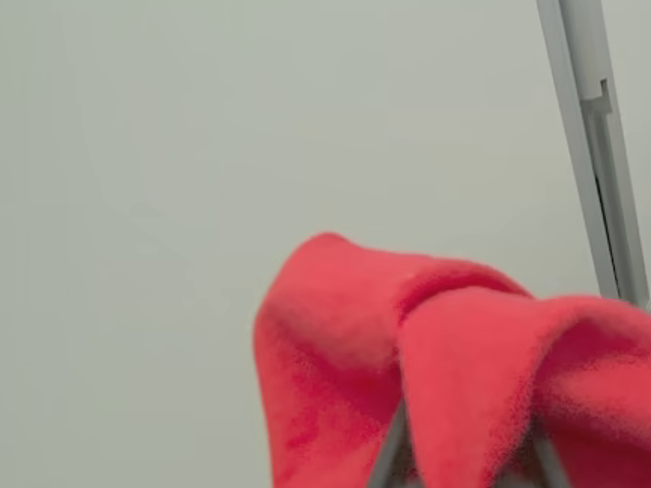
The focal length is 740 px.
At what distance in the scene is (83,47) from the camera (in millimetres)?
547

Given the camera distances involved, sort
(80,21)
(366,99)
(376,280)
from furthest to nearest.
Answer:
(366,99) > (80,21) > (376,280)

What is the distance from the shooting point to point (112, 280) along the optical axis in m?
0.571

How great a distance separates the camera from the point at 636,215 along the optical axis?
760mm

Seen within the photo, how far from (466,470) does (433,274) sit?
4.1 cm

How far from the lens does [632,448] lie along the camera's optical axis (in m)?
0.080

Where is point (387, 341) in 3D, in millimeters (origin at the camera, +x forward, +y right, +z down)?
(99, 8, 13)

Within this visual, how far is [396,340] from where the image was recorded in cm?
9.8

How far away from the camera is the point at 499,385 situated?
0.256ft

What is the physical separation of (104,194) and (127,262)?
0.164ft

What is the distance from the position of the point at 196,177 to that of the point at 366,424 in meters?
0.492

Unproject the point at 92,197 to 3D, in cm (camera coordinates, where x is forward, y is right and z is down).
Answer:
(56.1, -15.8, -3.1)

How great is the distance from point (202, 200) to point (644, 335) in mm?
522

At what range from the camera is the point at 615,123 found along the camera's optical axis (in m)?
0.728

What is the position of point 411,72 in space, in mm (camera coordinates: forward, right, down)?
(637, 74, -144)

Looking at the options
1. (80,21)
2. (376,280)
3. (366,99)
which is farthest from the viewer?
(366,99)

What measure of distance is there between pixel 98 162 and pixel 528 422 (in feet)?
1.696

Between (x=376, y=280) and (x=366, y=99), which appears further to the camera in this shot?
(x=366, y=99)

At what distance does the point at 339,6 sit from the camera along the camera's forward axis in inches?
23.93

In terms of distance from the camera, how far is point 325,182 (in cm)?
62.3

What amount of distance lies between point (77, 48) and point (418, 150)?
0.268 metres
